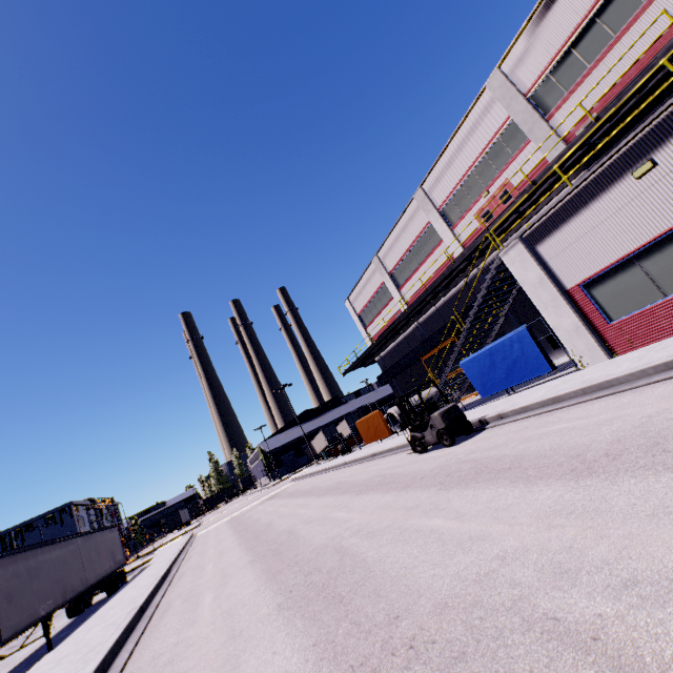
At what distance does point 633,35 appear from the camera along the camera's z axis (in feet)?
44.9

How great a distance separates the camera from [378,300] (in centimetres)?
3419

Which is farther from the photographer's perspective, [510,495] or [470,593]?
[510,495]

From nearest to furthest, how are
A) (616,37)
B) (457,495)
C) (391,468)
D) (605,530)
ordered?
(605,530)
(457,495)
(391,468)
(616,37)

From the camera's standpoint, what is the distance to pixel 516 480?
18.2ft

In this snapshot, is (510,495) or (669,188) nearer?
(510,495)

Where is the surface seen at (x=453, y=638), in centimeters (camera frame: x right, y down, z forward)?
(100, 258, 287)

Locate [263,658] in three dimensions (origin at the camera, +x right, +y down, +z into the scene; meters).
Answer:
(-0.90, 3.95, 4.12)

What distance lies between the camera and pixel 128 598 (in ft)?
41.4

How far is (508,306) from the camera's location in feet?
54.2

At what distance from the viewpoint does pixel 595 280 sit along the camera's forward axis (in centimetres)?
1056

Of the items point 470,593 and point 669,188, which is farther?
point 669,188

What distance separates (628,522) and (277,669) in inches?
157

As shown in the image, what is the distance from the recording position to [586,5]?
1460cm

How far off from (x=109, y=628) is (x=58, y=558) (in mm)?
9679

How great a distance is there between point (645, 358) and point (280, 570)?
32.1ft

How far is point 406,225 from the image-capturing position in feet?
90.4

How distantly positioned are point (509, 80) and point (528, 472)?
20.9 meters

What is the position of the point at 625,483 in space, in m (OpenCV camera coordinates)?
(3.30, 1.68, 3.85)

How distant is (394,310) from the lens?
32188 millimetres

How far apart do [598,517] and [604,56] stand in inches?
788

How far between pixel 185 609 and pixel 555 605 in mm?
8968

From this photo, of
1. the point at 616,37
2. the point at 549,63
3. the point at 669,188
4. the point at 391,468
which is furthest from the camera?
the point at 549,63
